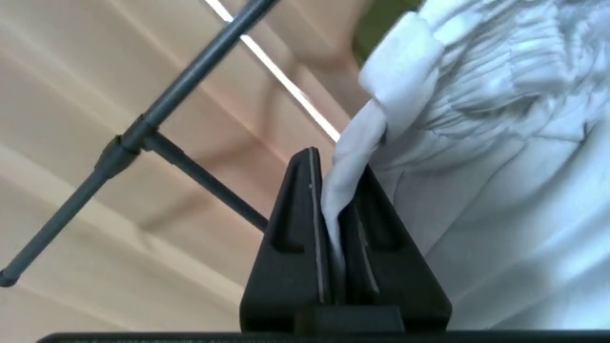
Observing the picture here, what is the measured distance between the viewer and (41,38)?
411mm

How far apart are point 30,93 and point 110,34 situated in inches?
5.45

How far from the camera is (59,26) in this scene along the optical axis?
410 millimetres

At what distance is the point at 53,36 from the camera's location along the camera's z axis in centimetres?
41.5

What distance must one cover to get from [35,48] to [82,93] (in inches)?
2.90

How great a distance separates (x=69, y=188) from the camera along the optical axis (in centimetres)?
50.5

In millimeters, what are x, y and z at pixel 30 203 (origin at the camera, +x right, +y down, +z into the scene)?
(-441, 52, 492)

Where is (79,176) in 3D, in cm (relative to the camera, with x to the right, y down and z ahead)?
(-36.4, 0.9, 49.8)

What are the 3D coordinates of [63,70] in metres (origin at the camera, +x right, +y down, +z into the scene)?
(-0.338, -0.142, 0.431)

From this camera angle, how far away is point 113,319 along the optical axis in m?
0.652

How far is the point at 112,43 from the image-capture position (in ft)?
1.401

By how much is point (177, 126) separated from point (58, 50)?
188 millimetres

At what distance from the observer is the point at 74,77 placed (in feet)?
1.437

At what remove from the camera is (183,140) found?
54.4cm

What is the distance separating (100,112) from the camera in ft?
1.515
